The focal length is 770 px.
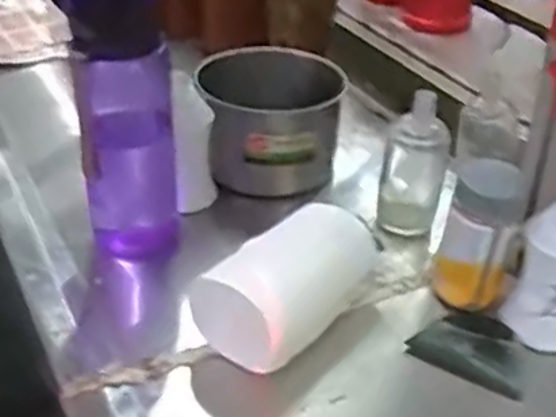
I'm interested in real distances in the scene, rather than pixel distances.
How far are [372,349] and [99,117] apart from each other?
0.28 m

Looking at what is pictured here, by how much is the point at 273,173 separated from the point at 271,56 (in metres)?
0.11

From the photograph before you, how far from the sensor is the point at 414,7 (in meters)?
0.99

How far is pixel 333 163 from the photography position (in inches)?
28.95

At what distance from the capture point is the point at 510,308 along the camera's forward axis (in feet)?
1.88

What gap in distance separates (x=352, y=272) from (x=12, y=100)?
1.932 feet

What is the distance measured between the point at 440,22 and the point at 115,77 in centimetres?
57.6

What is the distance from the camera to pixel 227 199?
698mm

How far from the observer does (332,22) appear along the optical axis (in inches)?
35.38

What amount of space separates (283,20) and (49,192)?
0.42m

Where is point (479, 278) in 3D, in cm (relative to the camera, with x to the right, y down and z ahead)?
(14.9, 5.1, 56.6)

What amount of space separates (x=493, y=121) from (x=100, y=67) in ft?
1.11

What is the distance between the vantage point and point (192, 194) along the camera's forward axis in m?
0.69

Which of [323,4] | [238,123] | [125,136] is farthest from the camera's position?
[323,4]

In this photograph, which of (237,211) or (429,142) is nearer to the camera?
(429,142)

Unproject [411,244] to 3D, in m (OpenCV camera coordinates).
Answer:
(0.119, 0.032, 0.684)

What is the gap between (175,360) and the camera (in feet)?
1.74

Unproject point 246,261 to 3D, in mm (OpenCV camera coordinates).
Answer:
(-21, 37, 529)

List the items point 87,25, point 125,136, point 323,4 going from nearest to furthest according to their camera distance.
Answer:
1. point 87,25
2. point 125,136
3. point 323,4

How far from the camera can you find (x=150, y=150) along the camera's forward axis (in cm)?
58.3

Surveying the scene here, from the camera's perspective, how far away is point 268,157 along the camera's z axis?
2.246ft

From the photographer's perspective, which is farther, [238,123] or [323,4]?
[323,4]
